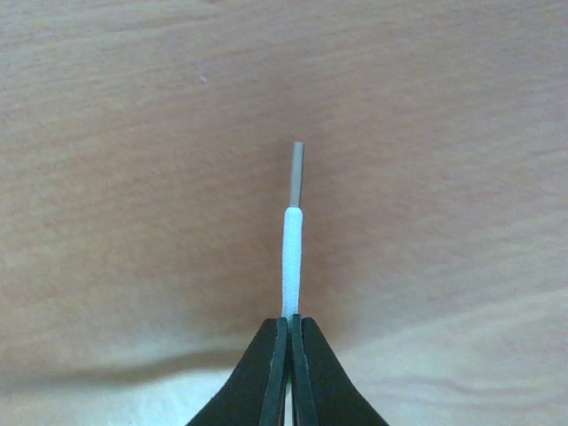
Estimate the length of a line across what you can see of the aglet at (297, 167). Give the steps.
True size ≈ 1.9 cm
Endpoints: (294, 206), (299, 142)
Apparent size = √((299 − 294)² + (206 − 142)²) = 64 px
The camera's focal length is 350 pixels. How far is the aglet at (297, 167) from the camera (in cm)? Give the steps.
Depth = focal length × true size ÷ apparent size = 350 × 1.9 ÷ 64 = 10.4 cm
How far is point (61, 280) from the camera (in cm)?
10.3
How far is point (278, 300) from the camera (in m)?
0.10
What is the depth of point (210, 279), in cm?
10.4
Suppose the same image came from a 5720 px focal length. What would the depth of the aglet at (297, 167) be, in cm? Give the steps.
Depth = focal length × true size ÷ apparent size = 5720 × 1.9 ÷ 64 = 169.8 cm
